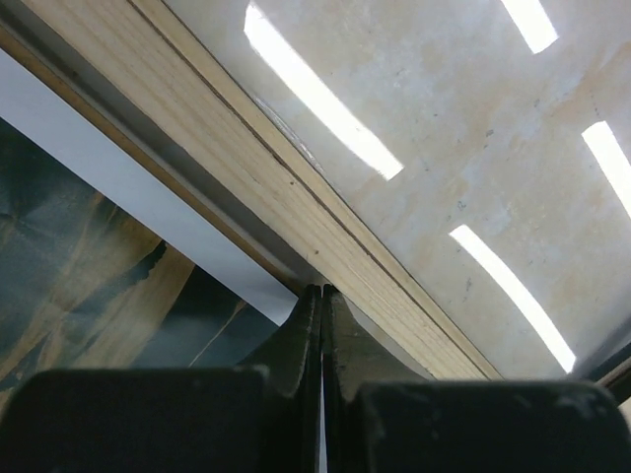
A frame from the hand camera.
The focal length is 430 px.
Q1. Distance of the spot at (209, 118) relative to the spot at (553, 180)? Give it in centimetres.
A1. Estimated: 14.1 centimetres.

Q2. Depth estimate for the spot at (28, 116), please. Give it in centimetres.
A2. It's 10.0 centimetres away.

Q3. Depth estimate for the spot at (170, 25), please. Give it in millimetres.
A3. The depth is 108 millimetres.

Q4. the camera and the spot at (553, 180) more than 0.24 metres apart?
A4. No.

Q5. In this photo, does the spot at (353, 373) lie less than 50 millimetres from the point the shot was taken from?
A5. No.

